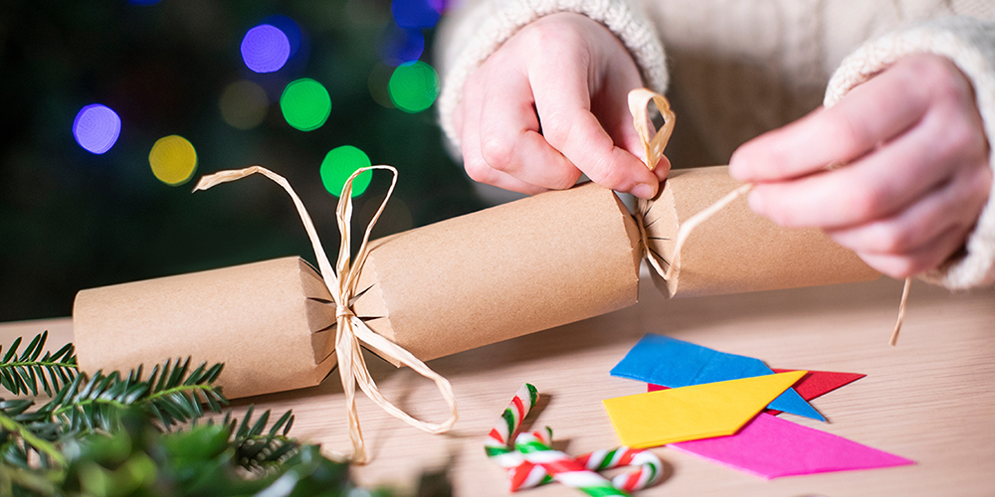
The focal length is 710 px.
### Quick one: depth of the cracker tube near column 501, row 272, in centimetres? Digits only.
26.2

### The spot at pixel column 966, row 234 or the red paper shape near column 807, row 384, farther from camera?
red paper shape near column 807, row 384

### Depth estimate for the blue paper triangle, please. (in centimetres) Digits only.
27.2

